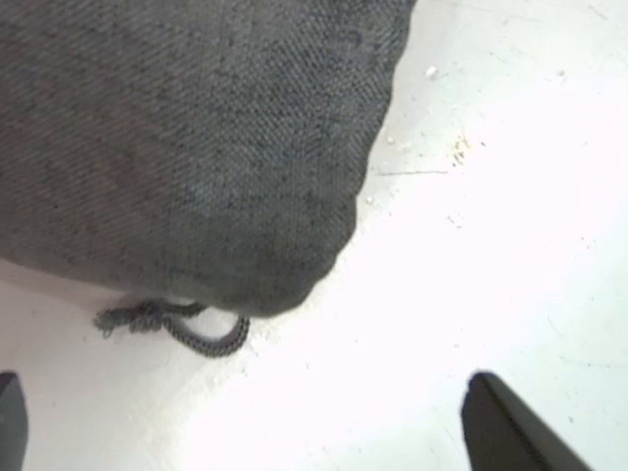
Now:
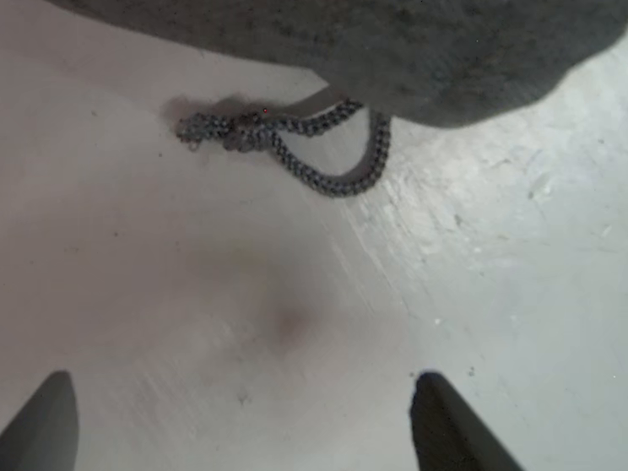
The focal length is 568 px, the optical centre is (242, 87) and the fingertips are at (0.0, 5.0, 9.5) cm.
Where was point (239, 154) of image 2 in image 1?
[142, 334]
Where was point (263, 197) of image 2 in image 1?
[163, 364]
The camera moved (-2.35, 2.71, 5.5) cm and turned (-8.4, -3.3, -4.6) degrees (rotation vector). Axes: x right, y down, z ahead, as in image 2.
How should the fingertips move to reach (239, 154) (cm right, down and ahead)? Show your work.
Match in image 1: (142, 334)
Lens distortion: small, but non-square pixels can throw off triangulation
Depth ~ 12.4 cm
Right of the camera = (x - centre x) * depth / focal length = (239 - 242) * 12.4 / 568 = -0.1 cm
Down from the camera = (y - centre y) * depth / focal length = (154 - 87) * 12.4 / 568 = 1.5 cm
From the fingertips = (right, down, depth) - fingertips = (-0.1, 1.5, 12.4) - (0.0, 5.0, 9.5) = (-0.1, -3.5, 2.9) cm
If I closed now, would that point be between the fingertips? no
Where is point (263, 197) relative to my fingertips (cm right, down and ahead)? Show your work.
Match in image 1: (163, 364)
Lens distortion: small
Without the rotation = (163, 364) rotated by (8.4, 3.3, 4.6) degrees = (182, 260)
Parallax in x = 182 - 263 = -81 px
Pixels from centre = 182 - 242 = -60 px
Depth = (focal length * move right - pixels from centre * move ahead) / parallax = (568 * (-2.35) - (-60) * 5.5) / (-81) = (-1334.8 - (-330)) / (-81) = -1004.8 / (-81) = 12.4 cm
Right of the camera ~ 0.5 cm
Down from the camera ~ 2.2 cm
From the fingertips = (right, down, depth) - fingertips = (0.5, 2.2, 12.4) - (0.0, 5.0, 9.5) = (0.5, -2.8, 2.9) cm
If I closed now, would that point be between the fingertips? no
